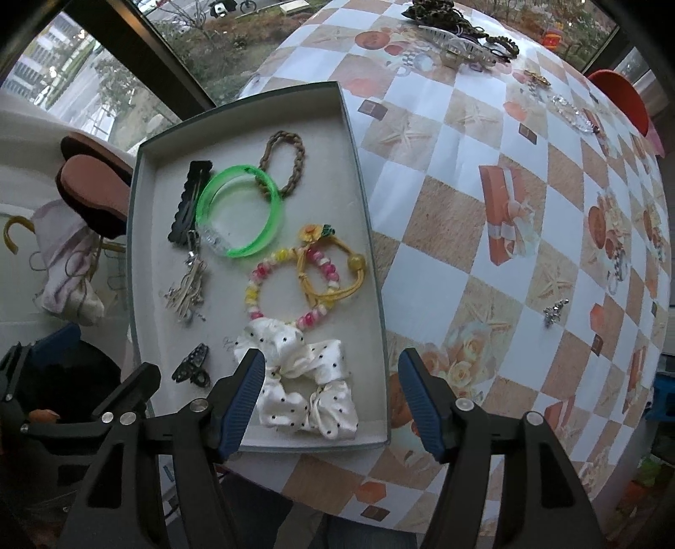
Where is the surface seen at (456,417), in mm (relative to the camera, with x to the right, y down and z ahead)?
(41, 41, 69)

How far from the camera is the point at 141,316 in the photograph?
0.640 feet

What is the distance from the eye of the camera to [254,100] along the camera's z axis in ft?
0.59

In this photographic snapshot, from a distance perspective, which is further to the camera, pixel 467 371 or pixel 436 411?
pixel 467 371

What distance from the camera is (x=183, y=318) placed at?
0.667ft

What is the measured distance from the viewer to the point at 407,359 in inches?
4.10

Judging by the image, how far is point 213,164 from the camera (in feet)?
0.69

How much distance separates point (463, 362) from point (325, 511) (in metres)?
0.20

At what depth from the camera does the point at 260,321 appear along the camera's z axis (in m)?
0.18

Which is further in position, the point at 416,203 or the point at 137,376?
the point at 416,203

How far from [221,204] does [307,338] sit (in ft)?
0.45

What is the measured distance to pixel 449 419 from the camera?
70 mm

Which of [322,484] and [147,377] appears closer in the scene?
[147,377]

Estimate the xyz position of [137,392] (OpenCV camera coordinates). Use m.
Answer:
(-0.101, 0.054, 0.100)

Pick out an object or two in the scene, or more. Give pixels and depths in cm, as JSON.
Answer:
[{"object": "tray", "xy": [362, 203], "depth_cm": 16.9}, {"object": "spotted scrunchie", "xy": [306, 380], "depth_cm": 18.6}]

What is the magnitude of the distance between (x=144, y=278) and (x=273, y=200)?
15.1 centimetres

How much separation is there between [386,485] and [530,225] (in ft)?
0.91

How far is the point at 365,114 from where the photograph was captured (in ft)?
0.67
